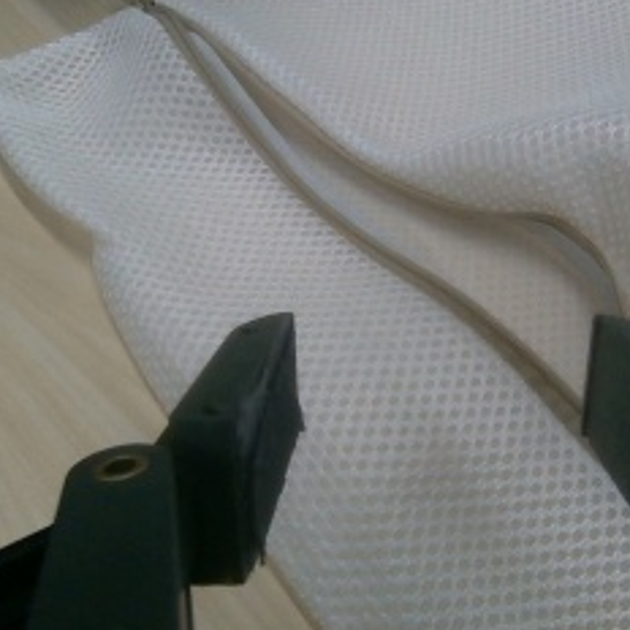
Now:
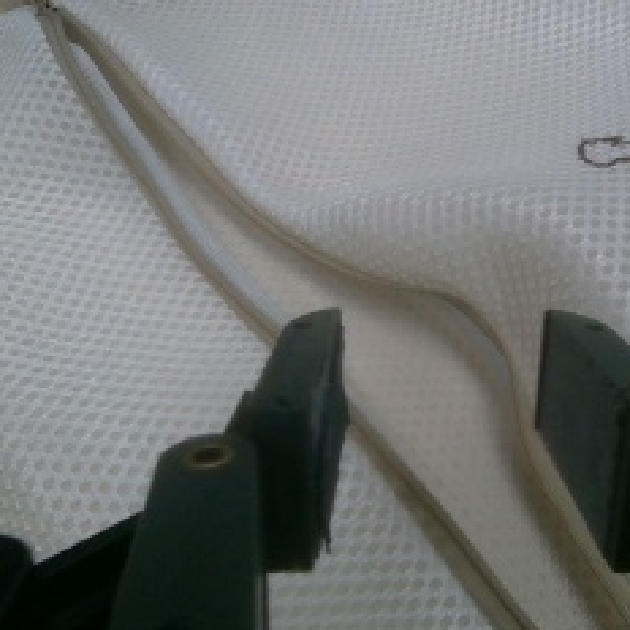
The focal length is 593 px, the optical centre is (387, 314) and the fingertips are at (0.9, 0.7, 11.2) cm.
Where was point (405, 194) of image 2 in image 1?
[500, 130]
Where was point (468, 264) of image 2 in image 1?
[566, 183]
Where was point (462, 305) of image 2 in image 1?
[558, 222]
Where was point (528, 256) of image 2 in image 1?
[621, 168]
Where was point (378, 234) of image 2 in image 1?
[480, 167]
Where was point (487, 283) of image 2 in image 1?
[583, 199]
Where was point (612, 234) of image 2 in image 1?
out of view
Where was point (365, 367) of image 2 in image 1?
[475, 288]
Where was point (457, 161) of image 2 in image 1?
[542, 103]
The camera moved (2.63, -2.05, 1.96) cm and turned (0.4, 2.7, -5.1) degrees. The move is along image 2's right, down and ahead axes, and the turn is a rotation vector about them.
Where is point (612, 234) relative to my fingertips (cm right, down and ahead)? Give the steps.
In image 1: out of view, so can't triangulate
Depth ≈ 13.7 cm
Right of the camera = (x - centre x) * depth / focal length = (612 - 387) * 13.7 / 593 = 5.2 cm
Down from the camera = (y - centre y) * depth / focal length = (234 - 314) * 13.7 / 593 = -1.8 cm
Offset = (right, down, depth) - fingertips = (5.2, -1.8, 13.7) - (0.9, 0.7, 11.2) = (4.3, -2.5, 2.5) cm
Between the fingers? no
